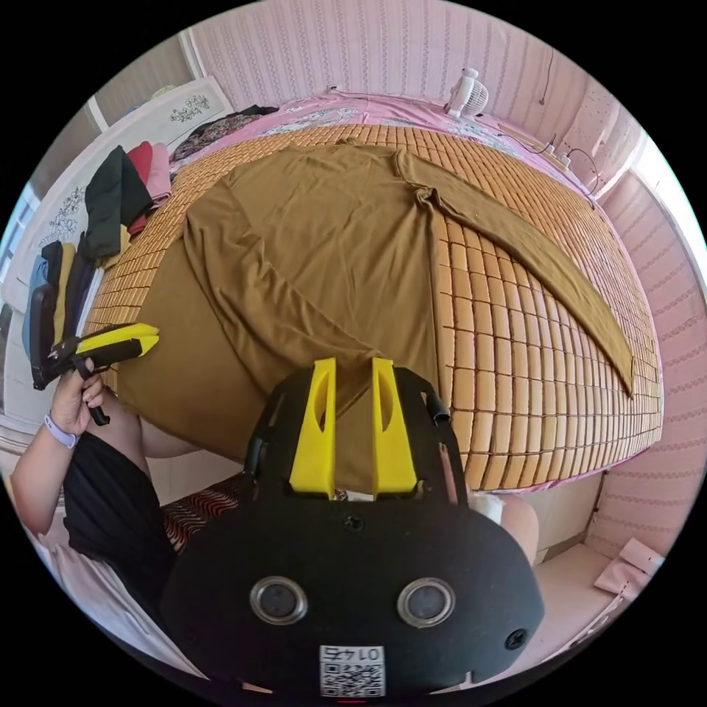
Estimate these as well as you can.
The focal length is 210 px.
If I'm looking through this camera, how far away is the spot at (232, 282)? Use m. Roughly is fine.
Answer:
Close to 0.22 meters.
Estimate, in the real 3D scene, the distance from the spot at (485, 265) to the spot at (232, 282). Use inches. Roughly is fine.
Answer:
approx 12 inches
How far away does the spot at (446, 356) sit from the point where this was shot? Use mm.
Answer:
183 millimeters or so.
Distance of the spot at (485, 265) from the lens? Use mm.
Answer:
About 207 millimeters.
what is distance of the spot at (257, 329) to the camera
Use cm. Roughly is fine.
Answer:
Around 20 centimeters.
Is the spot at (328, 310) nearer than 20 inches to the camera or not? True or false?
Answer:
true
